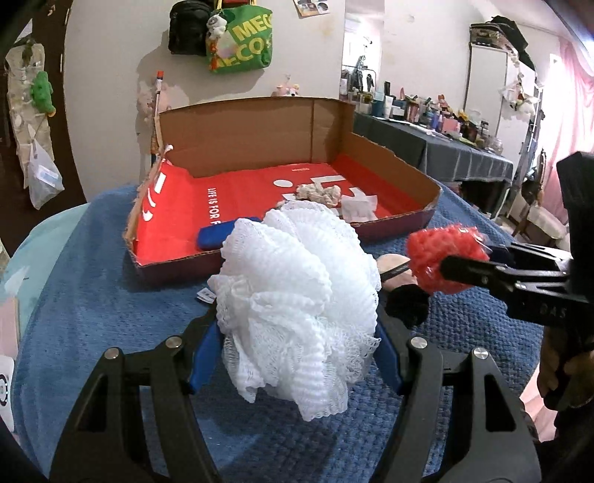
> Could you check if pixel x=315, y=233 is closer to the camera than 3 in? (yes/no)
no
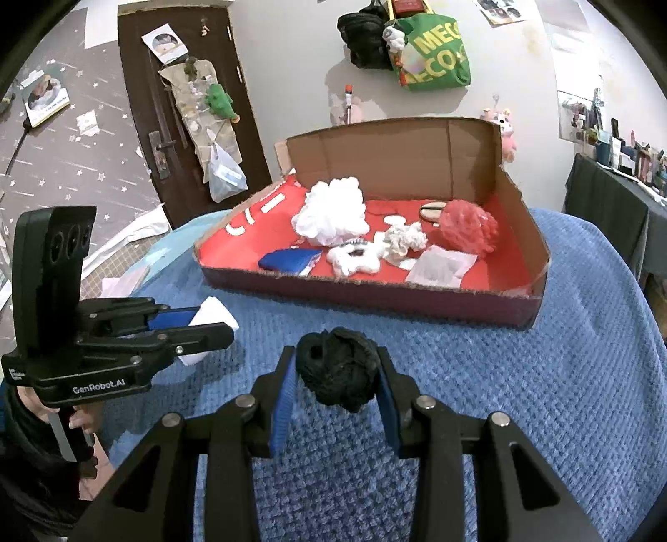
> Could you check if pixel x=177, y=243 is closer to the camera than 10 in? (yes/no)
no
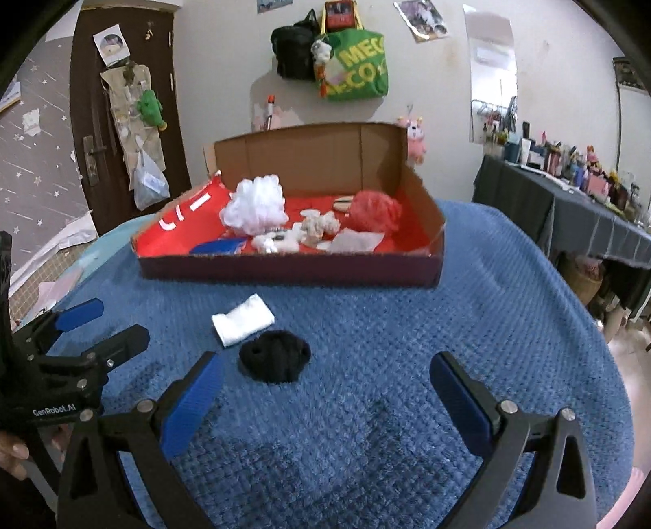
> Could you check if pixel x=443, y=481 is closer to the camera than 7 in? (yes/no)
yes
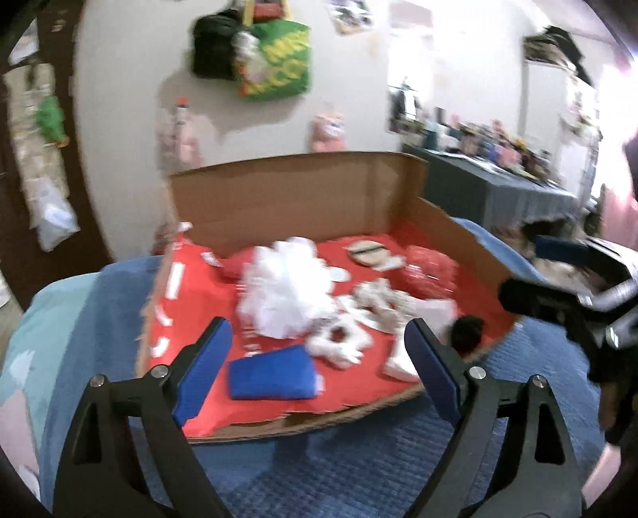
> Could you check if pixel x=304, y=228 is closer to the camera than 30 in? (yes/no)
yes
